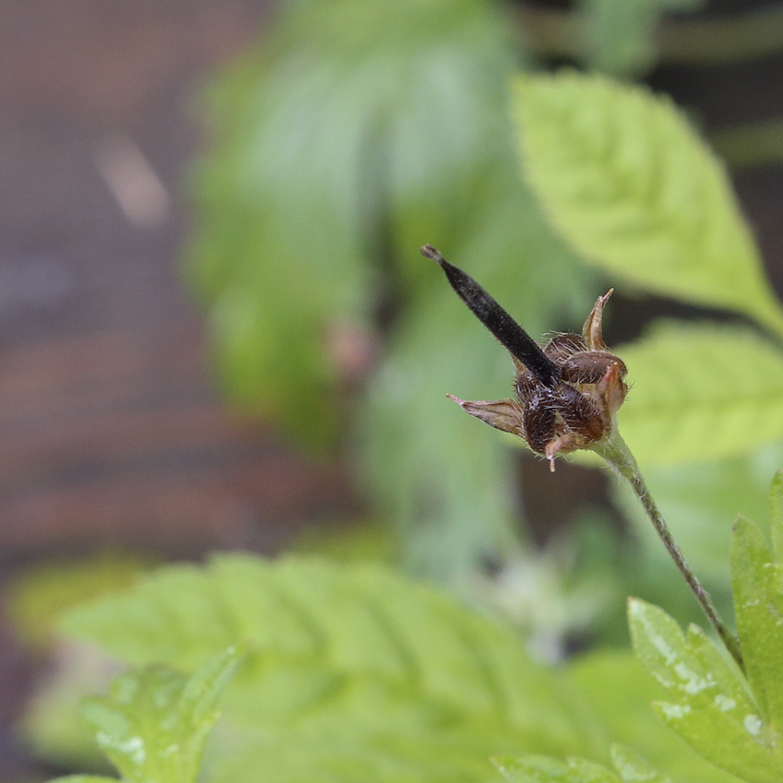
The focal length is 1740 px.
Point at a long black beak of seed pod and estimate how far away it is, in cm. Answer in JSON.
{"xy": [496, 319], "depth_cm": 15.5}
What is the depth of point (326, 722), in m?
0.230
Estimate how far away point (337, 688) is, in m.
0.233
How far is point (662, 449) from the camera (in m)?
0.235
